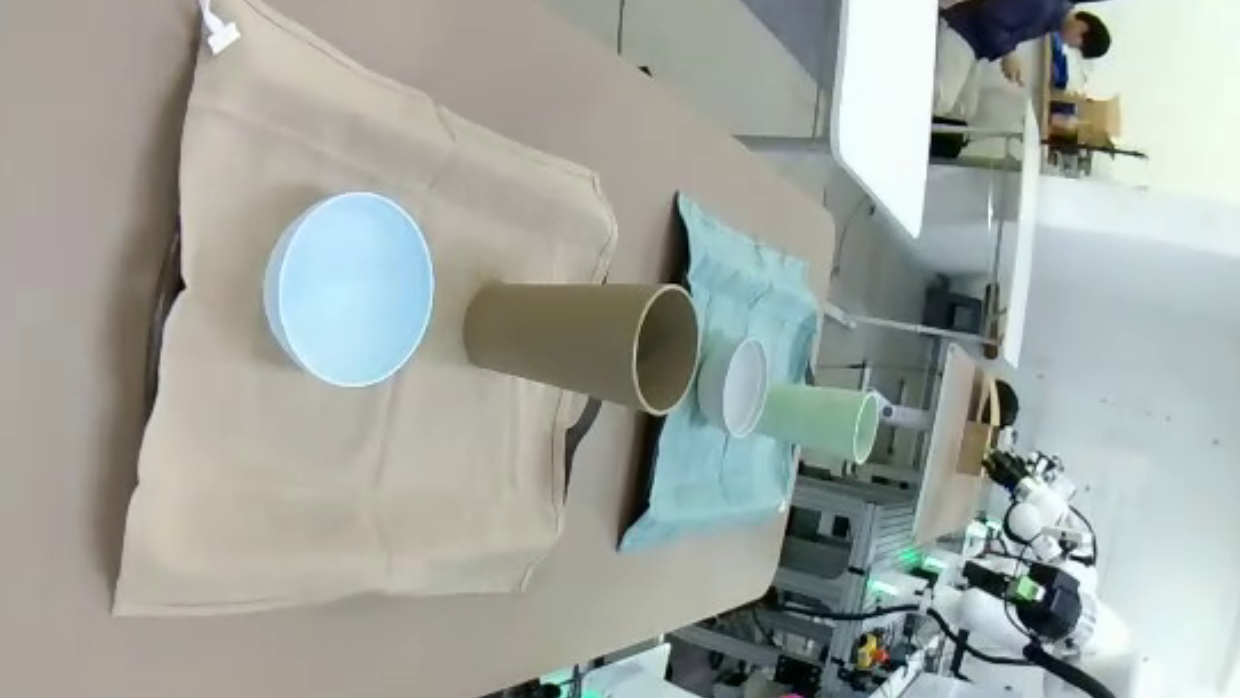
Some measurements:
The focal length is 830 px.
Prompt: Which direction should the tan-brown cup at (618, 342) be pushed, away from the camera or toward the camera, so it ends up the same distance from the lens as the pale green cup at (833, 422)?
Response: Away from the camera

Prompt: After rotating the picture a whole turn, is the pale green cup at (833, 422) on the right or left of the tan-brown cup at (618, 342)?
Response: Right

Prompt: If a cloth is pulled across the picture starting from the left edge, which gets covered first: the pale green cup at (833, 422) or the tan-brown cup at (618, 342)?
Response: The tan-brown cup

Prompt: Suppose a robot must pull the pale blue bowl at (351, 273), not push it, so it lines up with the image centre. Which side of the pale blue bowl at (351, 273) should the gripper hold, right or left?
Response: Right

